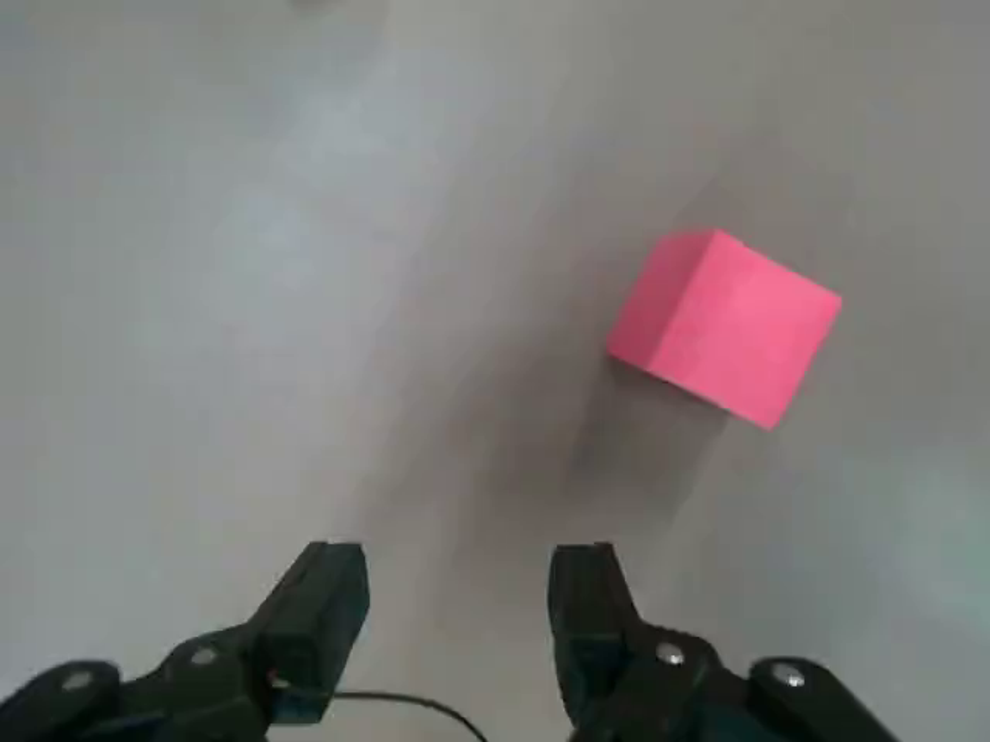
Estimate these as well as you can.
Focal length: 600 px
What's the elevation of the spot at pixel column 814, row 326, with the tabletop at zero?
Its height is 0.060 m.
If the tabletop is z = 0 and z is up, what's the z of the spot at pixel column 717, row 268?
It's 0.059 m up.
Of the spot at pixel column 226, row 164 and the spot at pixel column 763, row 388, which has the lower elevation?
It's the spot at pixel column 226, row 164.
